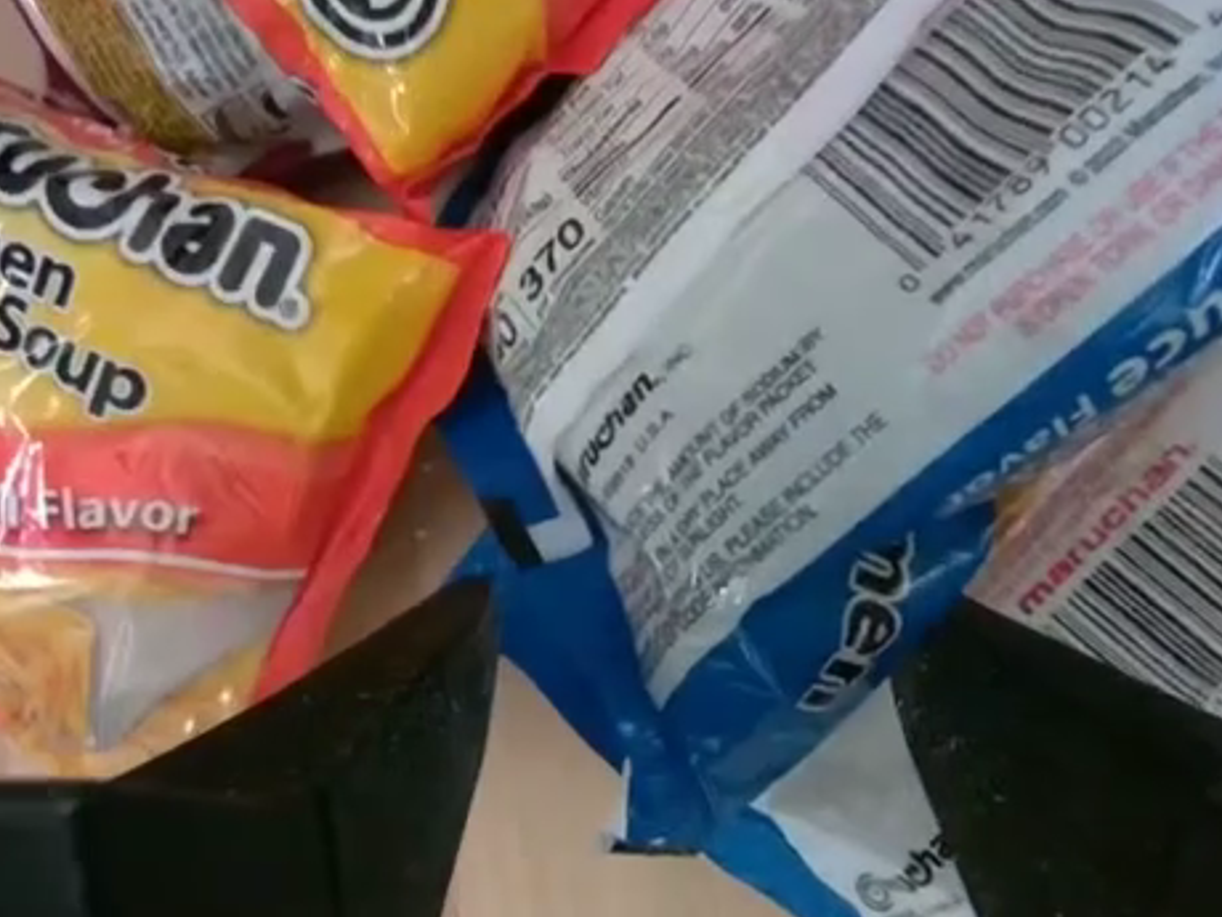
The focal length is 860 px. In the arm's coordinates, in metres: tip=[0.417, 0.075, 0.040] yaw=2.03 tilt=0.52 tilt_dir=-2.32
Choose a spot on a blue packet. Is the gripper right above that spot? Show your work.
Blue packet: pixel (681, 713)
Spot straight below the gripper: (687, 605)
Gap right in the picture: about 0.000 m
Gap up in the picture: about -0.012 m
Picture right, in the arm's axes = (cos(yaw), sin(yaw)) = (cos(2.03), sin(2.03)) = (-0.443, 0.896)
Picture up, in the arm's axes = (-sin(yaw), cos(yaw)) = (-0.896, -0.443)
Move = gap right * picture right + gap up * picture up = 0.000 * (-0.443, 0.896) + (-0.012) * (-0.896, -0.443) = (0.011, 0.005) m
Target = tip + move = (0.417, 0.075) + (0.011, 0.005) = (0.428, 0.080) m
Length of the move = sqrt(0.011^2 + 0.005^2) = 0.012 m
Lined up (within 0.02 m)? 0.012 < 0.02, so yes
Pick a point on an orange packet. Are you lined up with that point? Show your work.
Orange packet: pixel (46, 421)
Spot straight below the gripper: (687, 605)
Gap right in the picture: about -0.095 m
Gap up in the picture: about 0.027 m
Picture right, in the arm's axes = (cos(yaw), sin(yaw)) = (cos(2.03), sin(2.03)) = (-0.443, 0.896)
Picture up, in the arm's axes = (-sin(yaw), cos(yaw)) = (-0.896, -0.443)
Move = gap right * picture right + gap up * picture up = -0.095 * (-0.443, 0.896) + 0.027 * (-0.896, -0.443) = (0.018, -0.097) m
Target = tip + move = (0.417, 0.075) + (0.018, -0.097) = (0.435, -0.022) m
Length of the move = sqrt(0.018^2 + (-0.097)^2) = 0.099 m
Lined up (within 0.02 m)? 0.099 >= 0.02, so no
